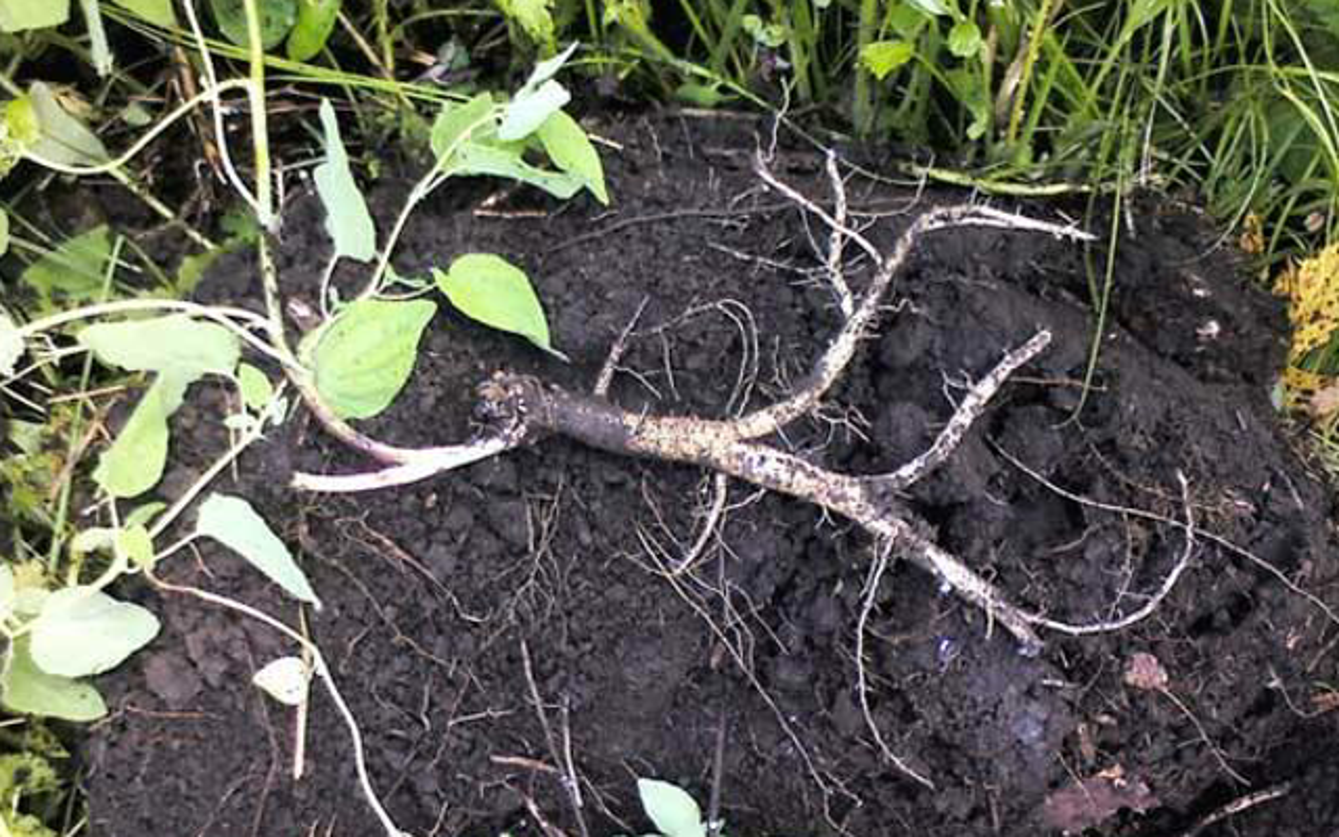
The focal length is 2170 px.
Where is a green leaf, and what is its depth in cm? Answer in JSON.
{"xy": [342, 195], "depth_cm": 59.9}
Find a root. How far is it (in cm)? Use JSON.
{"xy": [739, 432], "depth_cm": 63.5}
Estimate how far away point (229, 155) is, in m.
0.687
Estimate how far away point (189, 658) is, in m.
0.627
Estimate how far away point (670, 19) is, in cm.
71.4
